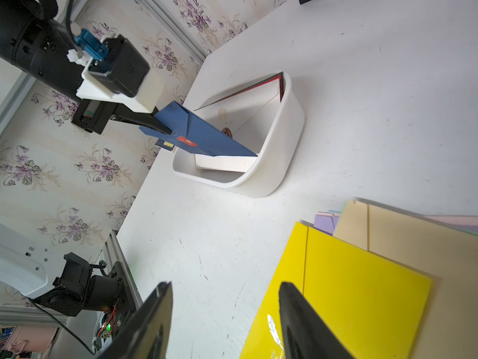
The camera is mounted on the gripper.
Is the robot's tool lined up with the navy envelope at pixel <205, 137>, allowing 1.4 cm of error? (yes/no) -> No
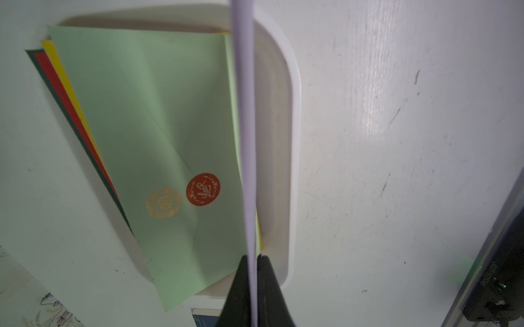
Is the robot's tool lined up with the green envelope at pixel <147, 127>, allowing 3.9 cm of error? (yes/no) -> No
